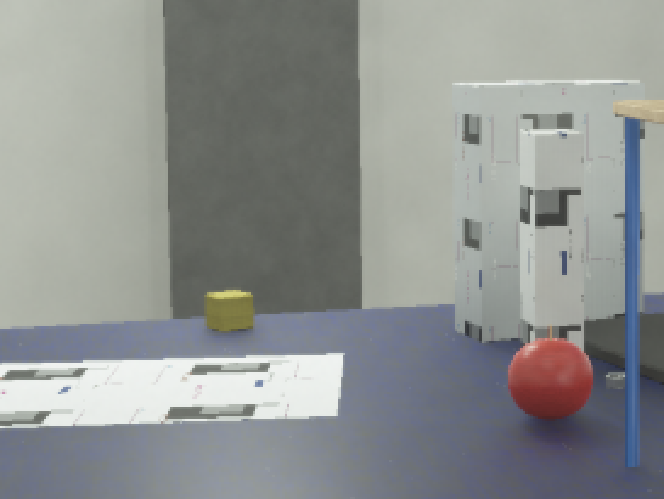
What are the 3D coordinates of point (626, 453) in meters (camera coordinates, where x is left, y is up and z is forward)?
(-0.182, -0.129, 0.975)

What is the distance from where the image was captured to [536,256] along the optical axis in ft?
3.96

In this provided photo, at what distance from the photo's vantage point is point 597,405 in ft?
3.73

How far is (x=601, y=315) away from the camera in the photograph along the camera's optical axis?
1406mm

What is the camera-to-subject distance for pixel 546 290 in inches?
47.73

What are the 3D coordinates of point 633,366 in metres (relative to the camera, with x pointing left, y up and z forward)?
(-0.185, -0.074, 0.965)

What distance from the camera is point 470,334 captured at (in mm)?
1394

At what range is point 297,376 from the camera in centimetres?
126.9

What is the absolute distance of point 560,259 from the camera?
1211mm

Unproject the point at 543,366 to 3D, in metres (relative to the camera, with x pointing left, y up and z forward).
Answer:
(-0.144, -0.081, 1.076)

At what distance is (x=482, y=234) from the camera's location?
1359 millimetres

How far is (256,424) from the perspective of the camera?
112.3 cm
